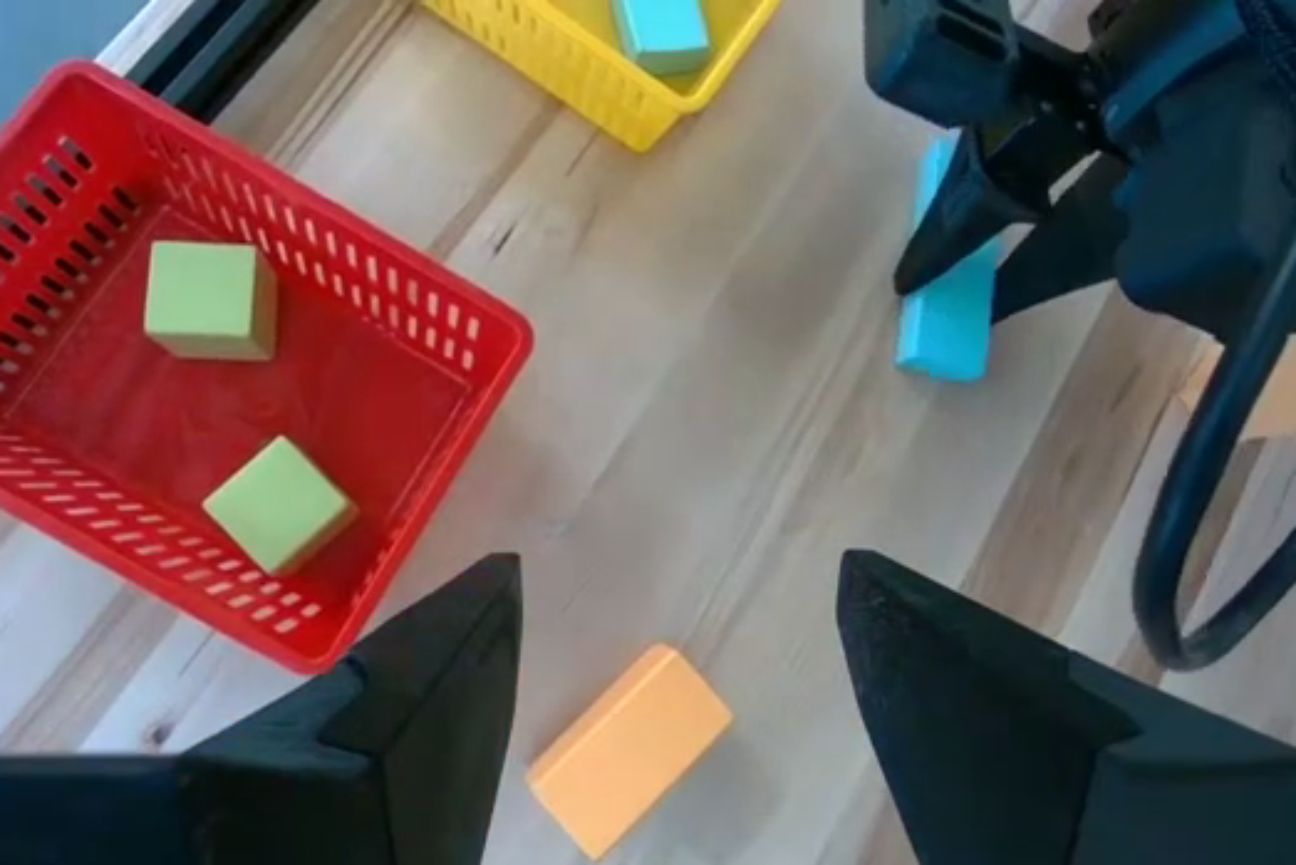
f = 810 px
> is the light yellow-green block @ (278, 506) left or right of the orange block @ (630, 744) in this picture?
Left.
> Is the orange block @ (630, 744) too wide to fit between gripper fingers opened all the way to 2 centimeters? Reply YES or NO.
YES.
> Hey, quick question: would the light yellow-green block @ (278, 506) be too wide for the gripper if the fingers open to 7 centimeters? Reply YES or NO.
NO.
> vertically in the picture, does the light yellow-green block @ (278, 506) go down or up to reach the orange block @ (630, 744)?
Down.
